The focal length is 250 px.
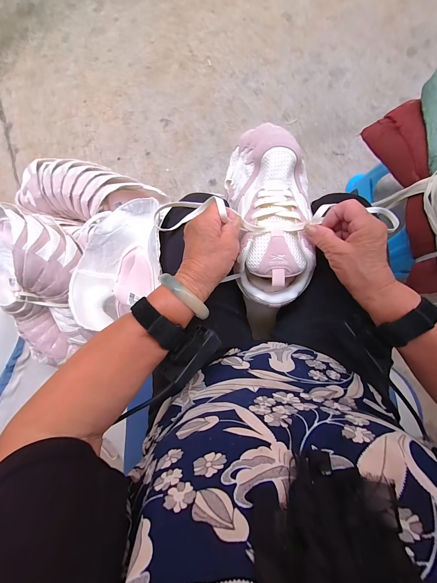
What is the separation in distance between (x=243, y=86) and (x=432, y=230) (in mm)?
688

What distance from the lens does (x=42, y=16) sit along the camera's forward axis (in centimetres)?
83.1

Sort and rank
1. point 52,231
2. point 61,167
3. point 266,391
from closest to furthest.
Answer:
point 266,391 → point 52,231 → point 61,167

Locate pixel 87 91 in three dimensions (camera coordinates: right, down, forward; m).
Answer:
(-0.418, -0.638, 0.806)

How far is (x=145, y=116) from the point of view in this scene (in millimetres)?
798

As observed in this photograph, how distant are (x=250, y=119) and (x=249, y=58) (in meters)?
0.179

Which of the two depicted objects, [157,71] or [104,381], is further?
[157,71]

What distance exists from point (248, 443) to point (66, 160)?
79.8 centimetres

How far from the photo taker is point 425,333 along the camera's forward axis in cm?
24.9

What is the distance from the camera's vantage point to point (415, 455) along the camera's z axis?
0.204m

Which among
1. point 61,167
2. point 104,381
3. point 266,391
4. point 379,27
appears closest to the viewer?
point 104,381

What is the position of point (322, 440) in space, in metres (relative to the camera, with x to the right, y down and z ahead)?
(0.088, 0.126, 0.214)

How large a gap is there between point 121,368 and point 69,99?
3.238ft

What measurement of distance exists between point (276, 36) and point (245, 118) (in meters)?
0.258

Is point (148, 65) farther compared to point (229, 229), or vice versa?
point (148, 65)

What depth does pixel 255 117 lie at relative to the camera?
0.772 meters

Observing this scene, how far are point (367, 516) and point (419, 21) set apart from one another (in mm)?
1175

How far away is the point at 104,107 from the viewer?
2.629 ft

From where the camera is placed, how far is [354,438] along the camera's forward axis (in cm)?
21.1

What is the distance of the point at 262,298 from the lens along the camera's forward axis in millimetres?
338

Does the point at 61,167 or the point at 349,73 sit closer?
the point at 61,167

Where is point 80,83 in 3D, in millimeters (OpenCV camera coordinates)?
(-442, -666, 806)

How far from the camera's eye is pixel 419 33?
72.1 centimetres
